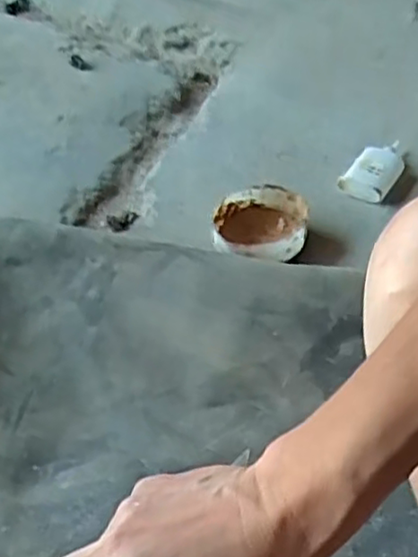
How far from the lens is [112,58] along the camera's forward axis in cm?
102.4

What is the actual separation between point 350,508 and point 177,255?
0.39 metres

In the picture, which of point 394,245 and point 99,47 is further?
point 99,47

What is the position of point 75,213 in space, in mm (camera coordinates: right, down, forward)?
(-143, -67, 773)

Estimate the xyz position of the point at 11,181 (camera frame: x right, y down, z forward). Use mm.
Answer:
(-219, -103, 807)

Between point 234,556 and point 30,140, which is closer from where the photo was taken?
point 234,556

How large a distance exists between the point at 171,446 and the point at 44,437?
10.3cm

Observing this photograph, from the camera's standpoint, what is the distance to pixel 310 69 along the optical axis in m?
0.95

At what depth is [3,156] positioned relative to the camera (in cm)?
86.0

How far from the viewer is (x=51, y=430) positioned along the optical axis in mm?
536

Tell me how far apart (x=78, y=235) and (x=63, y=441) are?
214mm

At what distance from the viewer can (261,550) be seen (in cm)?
28.2

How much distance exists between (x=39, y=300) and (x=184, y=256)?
0.14 metres

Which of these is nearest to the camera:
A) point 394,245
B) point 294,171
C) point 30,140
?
point 394,245

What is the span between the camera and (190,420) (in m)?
0.53

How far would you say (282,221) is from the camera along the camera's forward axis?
0.72 m

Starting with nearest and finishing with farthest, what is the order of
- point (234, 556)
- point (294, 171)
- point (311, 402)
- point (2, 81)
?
point (234, 556)
point (311, 402)
point (294, 171)
point (2, 81)

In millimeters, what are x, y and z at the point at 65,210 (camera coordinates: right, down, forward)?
(-155, -70, 776)

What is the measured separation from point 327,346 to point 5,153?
50.0 centimetres

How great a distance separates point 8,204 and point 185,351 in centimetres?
31.6

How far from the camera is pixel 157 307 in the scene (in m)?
0.60

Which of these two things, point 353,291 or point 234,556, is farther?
point 353,291

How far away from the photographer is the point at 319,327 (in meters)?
0.57
